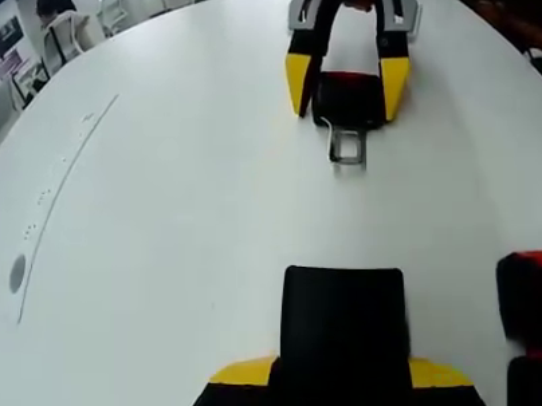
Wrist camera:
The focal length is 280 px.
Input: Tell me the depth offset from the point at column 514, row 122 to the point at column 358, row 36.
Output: 11.8 cm.
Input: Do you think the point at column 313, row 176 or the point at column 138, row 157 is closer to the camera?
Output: It's the point at column 313, row 176.
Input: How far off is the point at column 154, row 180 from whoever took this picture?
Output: Close to 21.0 cm.
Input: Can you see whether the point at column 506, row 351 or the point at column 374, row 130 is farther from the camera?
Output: The point at column 374, row 130 sits farther back.
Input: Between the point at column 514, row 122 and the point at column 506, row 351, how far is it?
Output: Around 19.8 cm, point to point.
